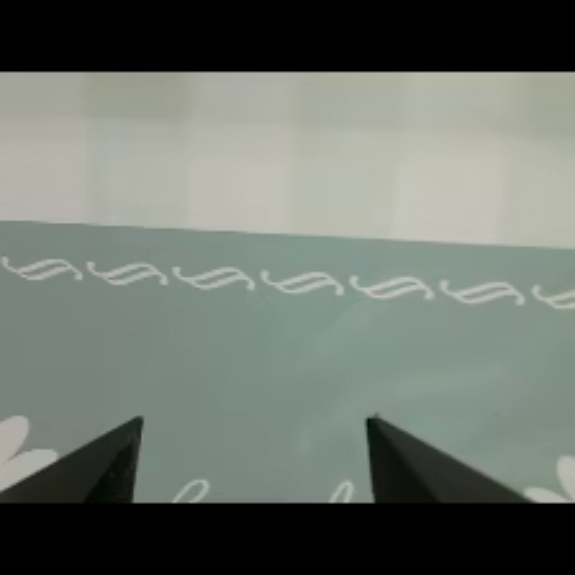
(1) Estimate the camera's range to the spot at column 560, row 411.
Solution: 270 millimeters.
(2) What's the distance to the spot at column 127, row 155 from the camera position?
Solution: 241 millimeters.
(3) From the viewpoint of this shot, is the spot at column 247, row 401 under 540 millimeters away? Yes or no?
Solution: Yes.
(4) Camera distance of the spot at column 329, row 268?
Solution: 255 millimeters.
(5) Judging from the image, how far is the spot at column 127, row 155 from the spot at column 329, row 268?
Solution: 97 millimeters.
